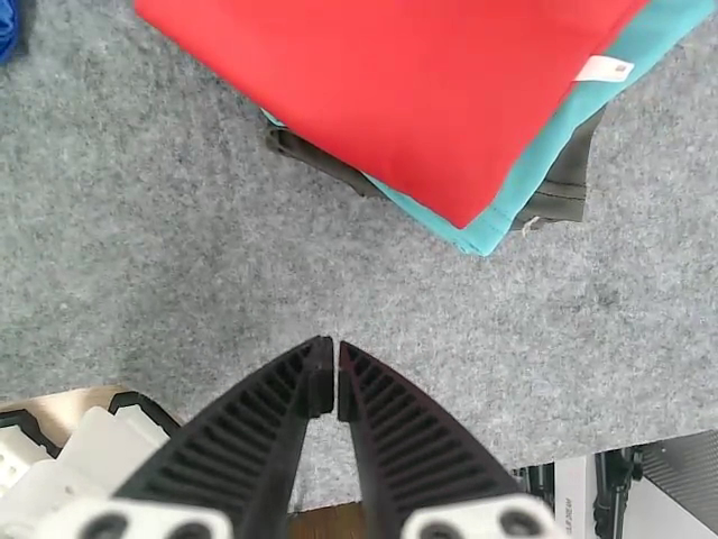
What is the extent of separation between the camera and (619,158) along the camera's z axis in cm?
26.9

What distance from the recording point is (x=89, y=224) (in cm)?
22.9

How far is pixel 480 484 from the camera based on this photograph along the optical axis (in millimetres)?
83

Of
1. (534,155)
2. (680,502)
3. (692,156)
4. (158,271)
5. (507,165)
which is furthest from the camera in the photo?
(680,502)

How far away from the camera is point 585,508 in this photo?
3.423 ft

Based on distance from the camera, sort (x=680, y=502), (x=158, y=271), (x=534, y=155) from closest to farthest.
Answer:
1. (x=534, y=155)
2. (x=158, y=271)
3. (x=680, y=502)

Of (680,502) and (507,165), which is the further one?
(680,502)

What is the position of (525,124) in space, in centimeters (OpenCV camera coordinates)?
(5.2, -4.9, 17.1)

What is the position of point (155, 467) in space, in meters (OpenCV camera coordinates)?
(-0.035, 0.032, 0.082)

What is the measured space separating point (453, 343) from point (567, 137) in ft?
0.405

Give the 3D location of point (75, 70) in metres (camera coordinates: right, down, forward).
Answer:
(-0.124, -0.084, 0.213)

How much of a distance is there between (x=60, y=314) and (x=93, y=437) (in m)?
0.060

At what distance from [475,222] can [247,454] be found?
139mm

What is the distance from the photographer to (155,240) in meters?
0.235

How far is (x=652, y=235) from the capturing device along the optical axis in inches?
11.20

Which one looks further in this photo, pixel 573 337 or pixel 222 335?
pixel 573 337

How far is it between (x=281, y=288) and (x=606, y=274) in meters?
0.180

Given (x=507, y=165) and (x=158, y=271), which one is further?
(x=158, y=271)

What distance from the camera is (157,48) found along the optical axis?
216mm

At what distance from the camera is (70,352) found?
0.240 m

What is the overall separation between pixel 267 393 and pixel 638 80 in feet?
0.830

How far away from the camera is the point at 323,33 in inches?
6.77

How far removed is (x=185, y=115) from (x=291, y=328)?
0.112m
